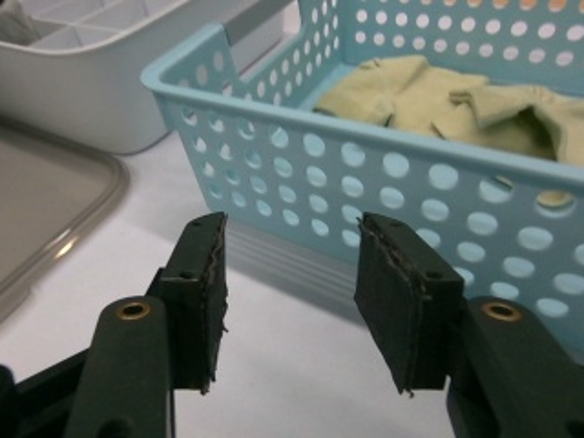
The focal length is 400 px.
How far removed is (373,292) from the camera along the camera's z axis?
9.4cm

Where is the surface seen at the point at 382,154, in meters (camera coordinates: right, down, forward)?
(0.029, -0.021, 0.133)

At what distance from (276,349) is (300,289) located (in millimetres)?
31

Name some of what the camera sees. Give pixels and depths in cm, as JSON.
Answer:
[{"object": "blue perforated basket", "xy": [422, 139], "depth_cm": 12.1}, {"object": "white worktop", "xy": [166, 172], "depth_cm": 25.2}]

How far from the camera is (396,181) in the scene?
138mm

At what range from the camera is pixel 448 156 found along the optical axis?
11.9cm

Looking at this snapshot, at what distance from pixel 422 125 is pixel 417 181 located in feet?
0.415

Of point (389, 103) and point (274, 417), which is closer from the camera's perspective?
point (274, 417)

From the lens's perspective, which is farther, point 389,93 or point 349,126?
point 389,93

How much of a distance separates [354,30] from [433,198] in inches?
8.84

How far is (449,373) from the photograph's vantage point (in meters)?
0.075

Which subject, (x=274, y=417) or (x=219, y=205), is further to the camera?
(x=219, y=205)

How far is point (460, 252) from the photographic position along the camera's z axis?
14.7 centimetres

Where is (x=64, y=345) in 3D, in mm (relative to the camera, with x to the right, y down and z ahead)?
(-103, 58, 172)

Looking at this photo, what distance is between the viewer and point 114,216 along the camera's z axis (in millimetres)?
228

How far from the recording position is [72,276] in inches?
7.82

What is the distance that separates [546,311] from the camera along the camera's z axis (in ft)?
0.480

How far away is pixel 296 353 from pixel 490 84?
9.40 inches
